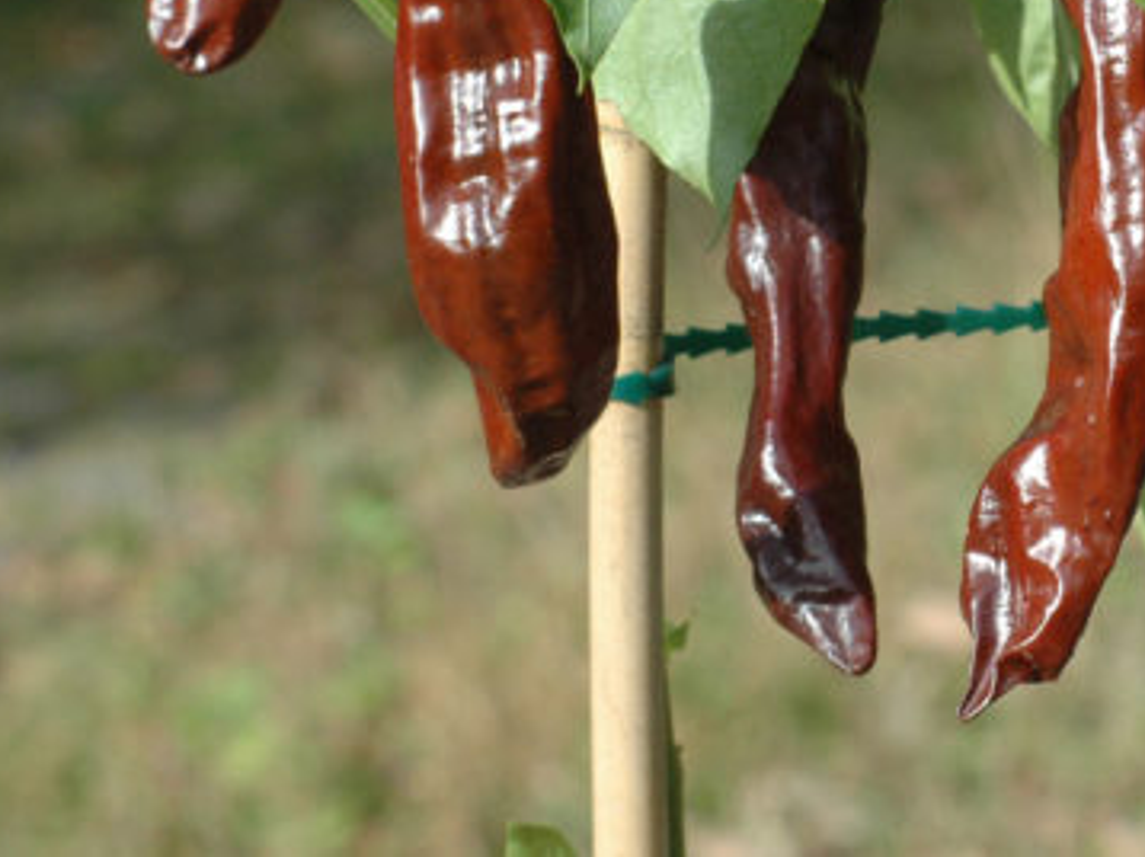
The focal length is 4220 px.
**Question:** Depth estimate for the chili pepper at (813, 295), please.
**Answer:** The camera is 25.2 inches from the chili pepper at (813, 295).

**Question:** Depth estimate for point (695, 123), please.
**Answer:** The camera is 23.1 inches from point (695, 123).

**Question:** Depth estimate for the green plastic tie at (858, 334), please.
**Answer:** The camera is 28.0 inches from the green plastic tie at (858, 334).

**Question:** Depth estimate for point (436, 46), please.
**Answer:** The camera is 24.7 inches from point (436, 46).

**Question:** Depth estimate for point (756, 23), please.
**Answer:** The camera is 23.0 inches from point (756, 23).

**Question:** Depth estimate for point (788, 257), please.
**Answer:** The camera is 25.1 inches from point (788, 257).

